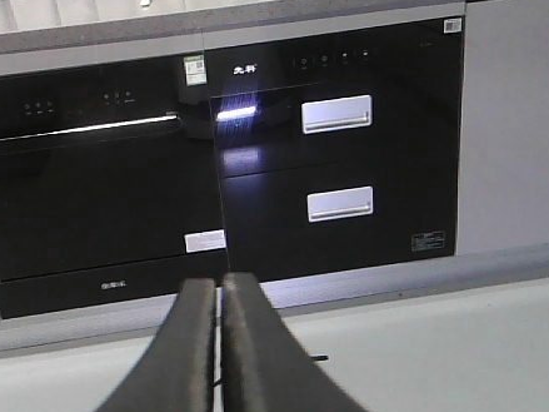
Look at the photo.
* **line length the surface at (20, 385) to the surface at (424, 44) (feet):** 4.0
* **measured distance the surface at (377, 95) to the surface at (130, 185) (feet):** 2.0
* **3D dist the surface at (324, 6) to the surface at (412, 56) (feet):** 0.8
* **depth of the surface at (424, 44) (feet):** 4.6
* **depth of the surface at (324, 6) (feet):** 4.3
